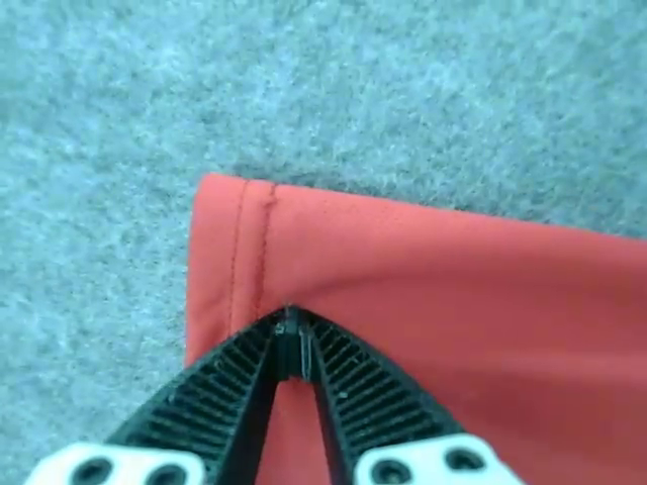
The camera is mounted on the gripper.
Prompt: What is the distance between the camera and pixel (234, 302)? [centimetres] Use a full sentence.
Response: The range from the camera to pixel (234, 302) is 11.8 centimetres.

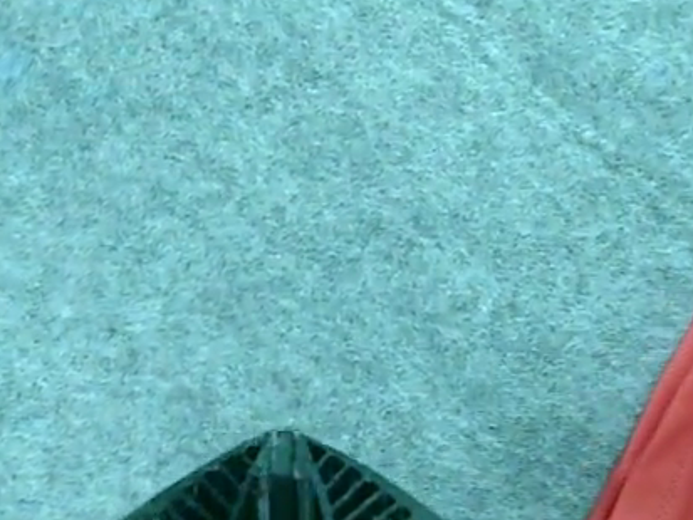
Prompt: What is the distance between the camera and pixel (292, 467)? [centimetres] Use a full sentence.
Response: The range from the camera to pixel (292, 467) is 12.0 centimetres.

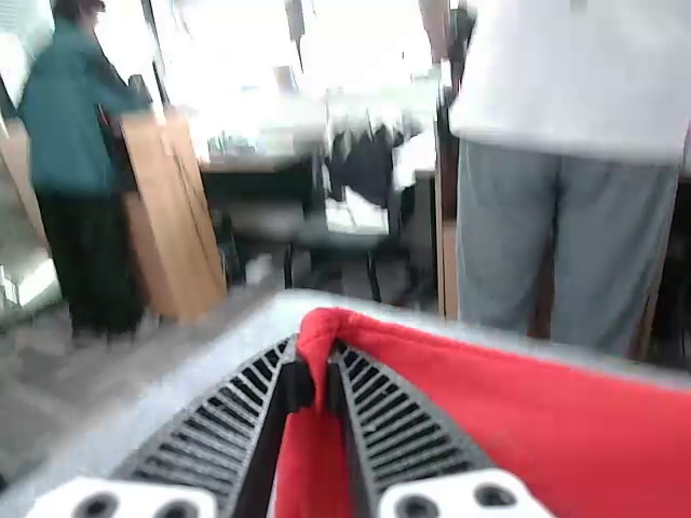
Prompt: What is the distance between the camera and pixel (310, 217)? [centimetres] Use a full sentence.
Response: The range from the camera to pixel (310, 217) is 218.5 centimetres.

